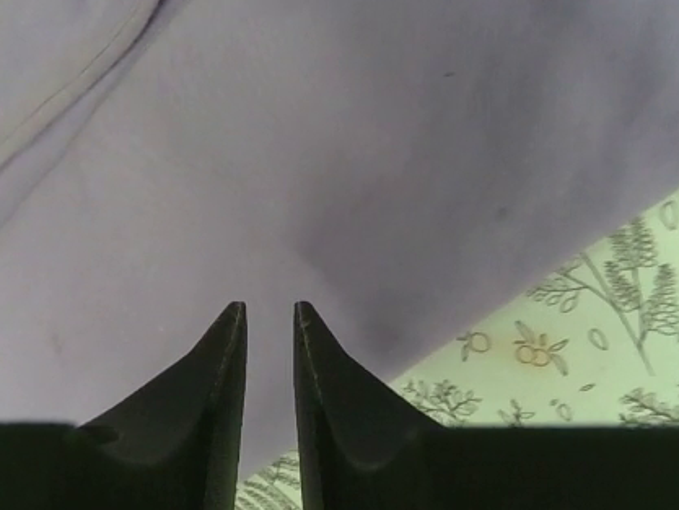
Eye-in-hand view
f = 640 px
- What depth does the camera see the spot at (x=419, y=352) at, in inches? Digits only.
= 7.4
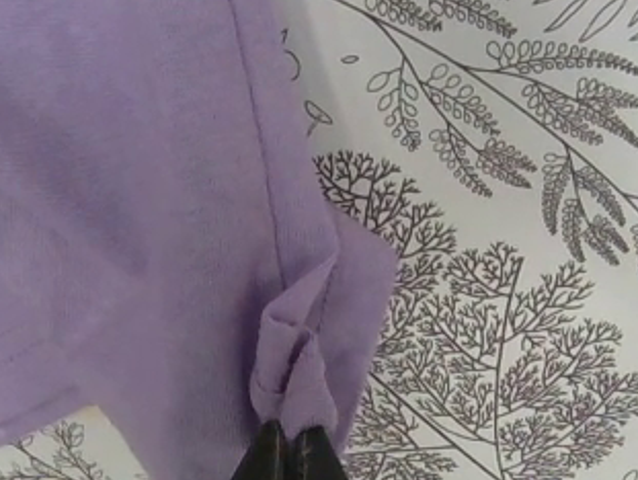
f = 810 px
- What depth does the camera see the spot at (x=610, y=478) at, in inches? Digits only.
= 7.9
